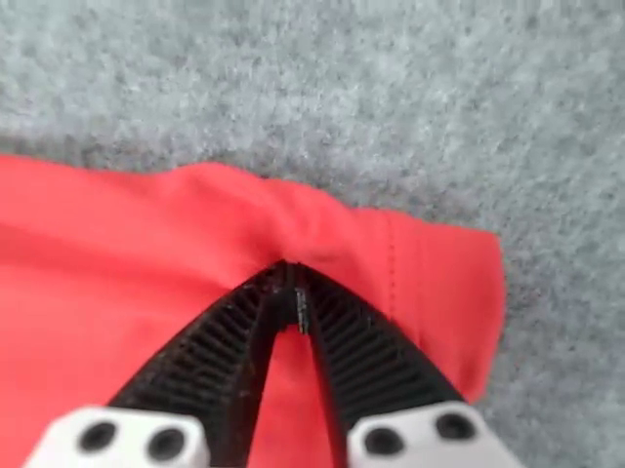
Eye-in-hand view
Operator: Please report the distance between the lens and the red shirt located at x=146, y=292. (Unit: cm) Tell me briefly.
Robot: The depth is 11.5 cm.
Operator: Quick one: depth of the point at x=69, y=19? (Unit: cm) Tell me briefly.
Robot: Depth: 10.1 cm.
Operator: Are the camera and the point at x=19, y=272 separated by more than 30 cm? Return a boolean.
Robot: False
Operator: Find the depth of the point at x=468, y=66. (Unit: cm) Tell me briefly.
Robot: Around 10.3 cm.
